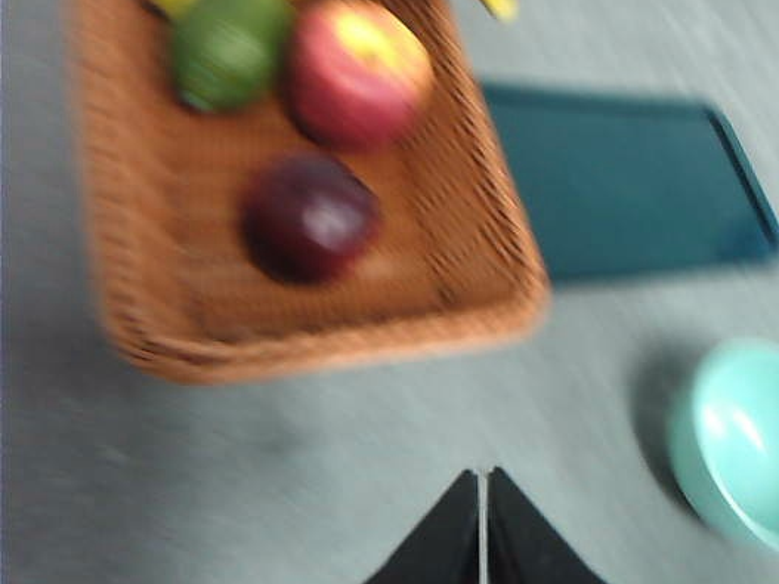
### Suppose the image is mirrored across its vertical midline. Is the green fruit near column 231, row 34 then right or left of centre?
right

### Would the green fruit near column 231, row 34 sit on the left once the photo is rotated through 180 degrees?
no

